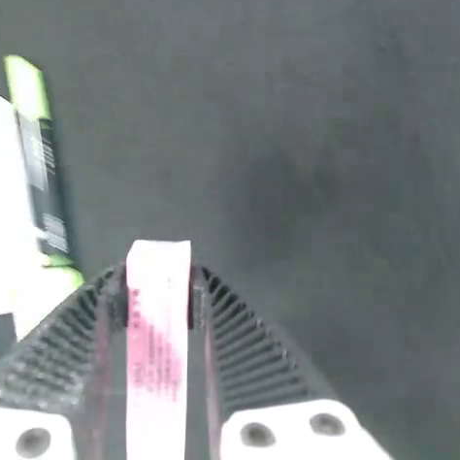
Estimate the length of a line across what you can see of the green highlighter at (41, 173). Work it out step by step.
True span ≈ 1.5 cm
Edges: (27, 176), (57, 170)
Span in pixels = √((57 − 27)² + (176 − 170)²) = 31 px
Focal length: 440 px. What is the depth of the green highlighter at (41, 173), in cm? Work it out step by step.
Distance = focal length × true span ÷ span in pixels = 440 × 1.5 ÷ 31 = 21.3 cm
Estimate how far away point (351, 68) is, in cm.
23.3
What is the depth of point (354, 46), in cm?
23.4
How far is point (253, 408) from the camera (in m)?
0.082
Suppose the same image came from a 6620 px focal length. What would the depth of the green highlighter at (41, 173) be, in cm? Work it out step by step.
Distance = focal length × true span ÷ span in pixels = 6620 × 1.5 ÷ 31 = 320.3 cm
